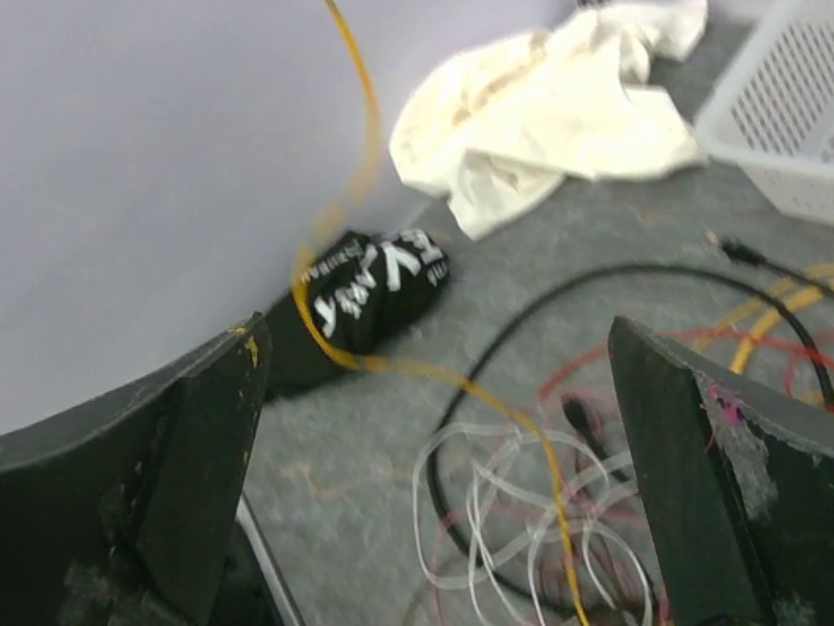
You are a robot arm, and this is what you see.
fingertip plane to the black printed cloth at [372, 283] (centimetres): 28
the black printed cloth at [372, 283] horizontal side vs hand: left
